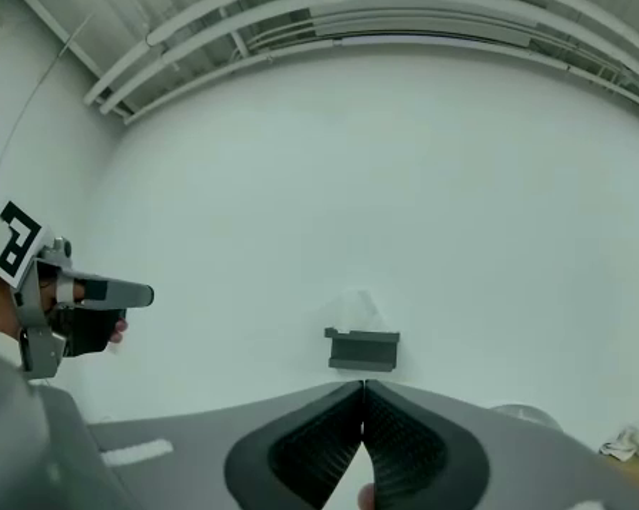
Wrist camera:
What margin of depth does the point at 280,203 have over the point at 512,257 (mm)? 278 millimeters
What's the range from the camera to the roll at 360,308 (mm)? 575 millimeters
How far apart, point to point, are the roll at 360,308 and the point at 193,376 (mm)? 666 millimeters
Judging from the image, how far is the point at 374,312 from the point at 280,203 (mm)? 482 millimeters
